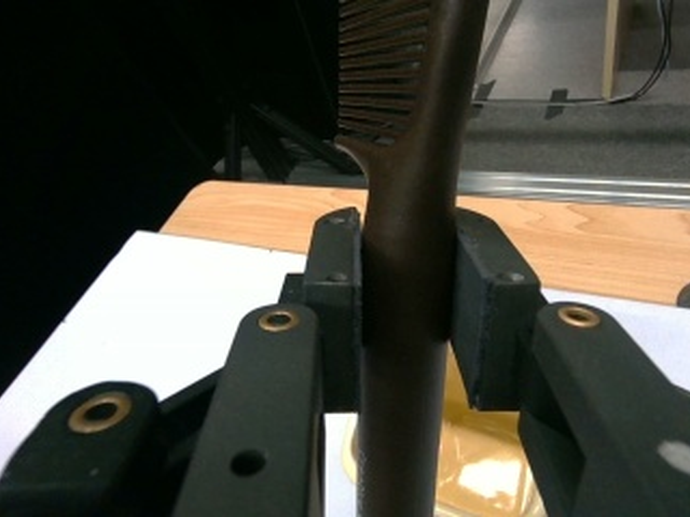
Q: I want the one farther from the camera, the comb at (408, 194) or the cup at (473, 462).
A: cup
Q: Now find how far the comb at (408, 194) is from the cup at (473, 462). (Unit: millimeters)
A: 216
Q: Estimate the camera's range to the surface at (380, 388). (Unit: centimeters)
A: 10.2
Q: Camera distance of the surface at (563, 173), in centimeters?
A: 124.4
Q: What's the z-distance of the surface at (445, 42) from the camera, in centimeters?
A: 8.5
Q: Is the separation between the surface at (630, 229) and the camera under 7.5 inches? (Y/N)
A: N.
